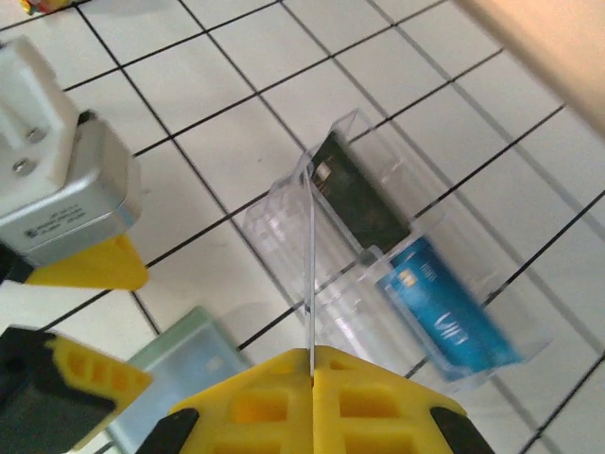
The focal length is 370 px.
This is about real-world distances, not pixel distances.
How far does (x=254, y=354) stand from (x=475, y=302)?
0.17m

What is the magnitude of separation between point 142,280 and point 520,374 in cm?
31.2

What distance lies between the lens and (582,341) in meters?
0.33

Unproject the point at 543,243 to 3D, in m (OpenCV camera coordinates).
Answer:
(0.237, 0.012, 0.365)

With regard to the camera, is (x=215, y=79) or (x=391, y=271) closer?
(x=391, y=271)

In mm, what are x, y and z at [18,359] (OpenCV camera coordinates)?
(-99, 45, 128)

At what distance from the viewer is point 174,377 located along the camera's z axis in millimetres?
276

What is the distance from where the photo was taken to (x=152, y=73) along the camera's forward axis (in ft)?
1.24

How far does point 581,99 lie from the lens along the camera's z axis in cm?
44.0

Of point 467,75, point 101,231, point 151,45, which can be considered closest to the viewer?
point 101,231

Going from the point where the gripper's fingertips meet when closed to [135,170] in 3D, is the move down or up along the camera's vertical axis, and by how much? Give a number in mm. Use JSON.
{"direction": "up", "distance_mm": 58}

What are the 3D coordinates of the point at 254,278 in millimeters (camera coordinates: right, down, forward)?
(-40, 40, 317)

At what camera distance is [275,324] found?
306 mm

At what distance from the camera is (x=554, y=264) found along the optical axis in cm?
35.8

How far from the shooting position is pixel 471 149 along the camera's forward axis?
39.4 centimetres

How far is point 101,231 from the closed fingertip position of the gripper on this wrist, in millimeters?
91

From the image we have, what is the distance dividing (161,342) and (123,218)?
0.18 m

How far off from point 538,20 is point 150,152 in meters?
0.47

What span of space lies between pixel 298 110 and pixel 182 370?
0.872 ft

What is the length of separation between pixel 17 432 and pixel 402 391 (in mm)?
143

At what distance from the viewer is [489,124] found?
410 mm

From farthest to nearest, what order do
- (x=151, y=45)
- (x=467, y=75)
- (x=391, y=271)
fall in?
1. (x=467, y=75)
2. (x=151, y=45)
3. (x=391, y=271)

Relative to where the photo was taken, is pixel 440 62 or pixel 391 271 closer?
pixel 391 271

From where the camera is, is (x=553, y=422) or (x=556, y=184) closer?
(x=553, y=422)

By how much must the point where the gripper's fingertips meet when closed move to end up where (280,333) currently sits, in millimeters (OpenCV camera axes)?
(-20, 49, 211)

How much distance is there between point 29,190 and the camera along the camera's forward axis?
4.48 inches

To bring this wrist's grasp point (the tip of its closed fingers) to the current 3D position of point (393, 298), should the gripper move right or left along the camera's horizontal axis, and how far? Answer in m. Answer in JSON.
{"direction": "right", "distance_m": 0.064}
